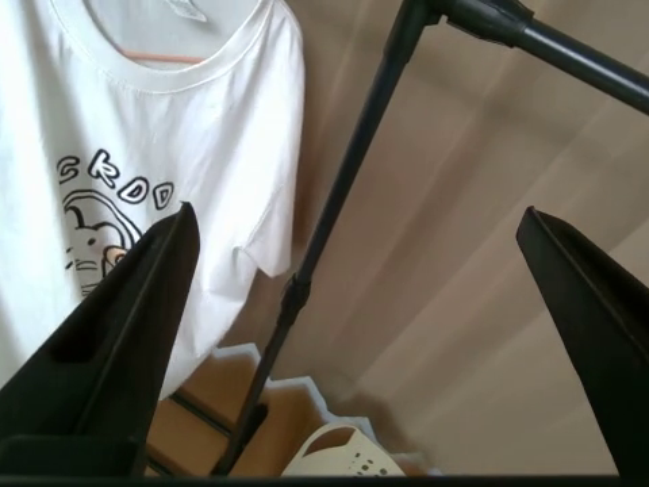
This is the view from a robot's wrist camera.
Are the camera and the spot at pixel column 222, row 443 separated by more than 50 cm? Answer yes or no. Yes
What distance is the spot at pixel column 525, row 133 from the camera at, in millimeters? 592 mm
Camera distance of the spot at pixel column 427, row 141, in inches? 26.4 in
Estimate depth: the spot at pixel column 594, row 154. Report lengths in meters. 0.568 m
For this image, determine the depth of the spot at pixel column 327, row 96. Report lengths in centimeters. 70.8 cm
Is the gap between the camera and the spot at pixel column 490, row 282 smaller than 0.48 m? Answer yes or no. No
